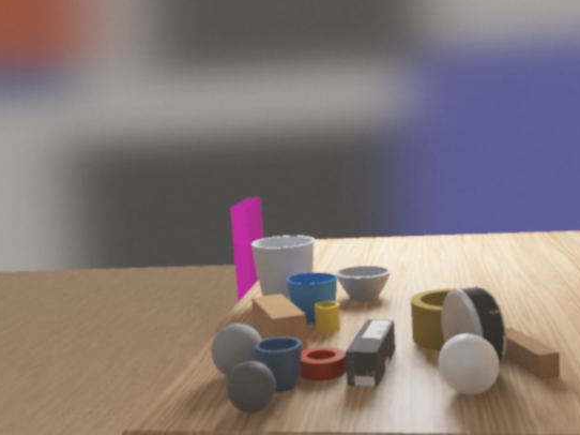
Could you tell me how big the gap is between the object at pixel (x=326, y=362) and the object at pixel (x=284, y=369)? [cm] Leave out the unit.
1
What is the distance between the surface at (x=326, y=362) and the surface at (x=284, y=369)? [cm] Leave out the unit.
5
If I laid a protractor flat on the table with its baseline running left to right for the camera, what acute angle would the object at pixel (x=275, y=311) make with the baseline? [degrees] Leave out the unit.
74
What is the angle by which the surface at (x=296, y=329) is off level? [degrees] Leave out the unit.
90
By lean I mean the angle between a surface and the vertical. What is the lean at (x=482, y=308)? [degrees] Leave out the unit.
45
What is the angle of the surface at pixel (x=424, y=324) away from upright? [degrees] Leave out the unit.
0
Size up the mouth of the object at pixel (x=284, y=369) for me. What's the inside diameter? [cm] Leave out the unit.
4
